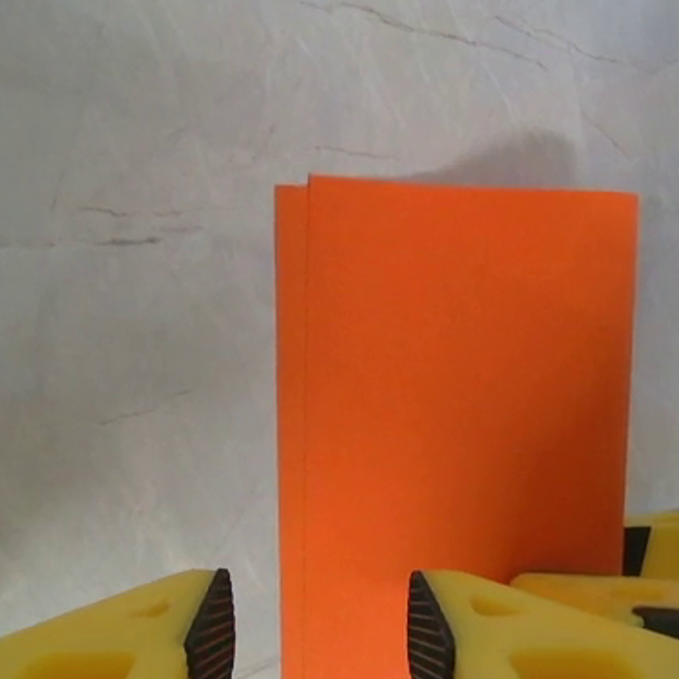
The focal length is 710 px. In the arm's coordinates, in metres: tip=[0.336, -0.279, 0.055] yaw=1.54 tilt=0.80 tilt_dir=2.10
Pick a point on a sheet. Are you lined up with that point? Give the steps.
Sheet: at (469, 392)
Going straight down, the gripper lands at: (182, 539)
Error right in the picture: about 0.065 m
Error up in the picture: about 0.019 m
Picture right, in the arm's axes = (cos(yaw), sin(yaw)) = (cos(1.54), sin(1.54)) = (0.031, 1.000)
Picture up, in the arm's axes = (-sin(yaw), cos(yaw)) = (-1.000, 0.031)
Move = error right * picture right + error up * picture up = 0.065 * (0.031, 1.000) + 0.019 * (-1.000, 0.031) = (-0.017, 0.066) m
Goal = tip + move = (0.336, -0.279) + (-0.017, 0.066) = (0.319, -0.213) m
Length of the move = sqrt((-0.017)^2 + 0.066^2) = 0.068 m
Lined up (within 0.02 m)? 0.068 >= 0.02, so no
